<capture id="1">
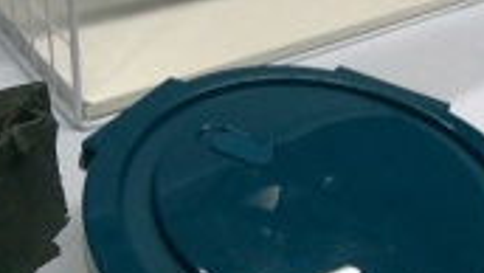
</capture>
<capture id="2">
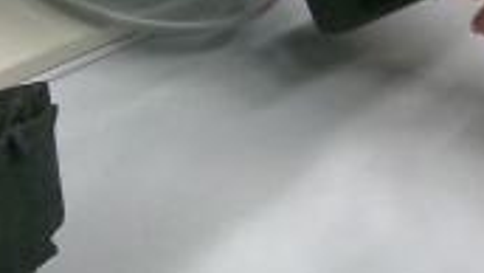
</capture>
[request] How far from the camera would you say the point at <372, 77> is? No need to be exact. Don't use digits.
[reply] Eleven inches.
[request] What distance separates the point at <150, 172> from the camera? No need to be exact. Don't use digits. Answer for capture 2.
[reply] Eight inches.
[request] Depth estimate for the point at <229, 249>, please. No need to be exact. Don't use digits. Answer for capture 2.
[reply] Eight inches.
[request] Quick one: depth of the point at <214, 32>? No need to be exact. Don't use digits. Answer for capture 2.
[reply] Ten inches.
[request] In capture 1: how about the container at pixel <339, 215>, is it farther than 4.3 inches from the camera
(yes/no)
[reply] Yes.
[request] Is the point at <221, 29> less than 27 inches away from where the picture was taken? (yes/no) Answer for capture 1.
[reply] Yes.
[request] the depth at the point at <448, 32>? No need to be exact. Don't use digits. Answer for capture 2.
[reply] Twelve inches.
